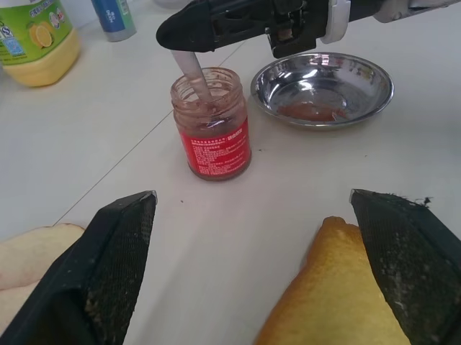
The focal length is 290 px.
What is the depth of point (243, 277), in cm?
19.8
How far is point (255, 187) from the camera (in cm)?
25.1
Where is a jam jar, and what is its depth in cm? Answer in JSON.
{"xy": [211, 123], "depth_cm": 20.5}
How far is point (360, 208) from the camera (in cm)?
9.7
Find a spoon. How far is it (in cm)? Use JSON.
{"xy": [190, 67], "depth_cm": 19.3}
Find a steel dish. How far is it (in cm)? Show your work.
Position in the image: (321, 88)
Opposite edges: (251, 90), (393, 90)
Apparent size = 393 - 251 = 142 px
True size ≈ 14.3 cm
Depth = focal length × true size / apparent size = 290 × 14.3 / 142 = 29.2 cm
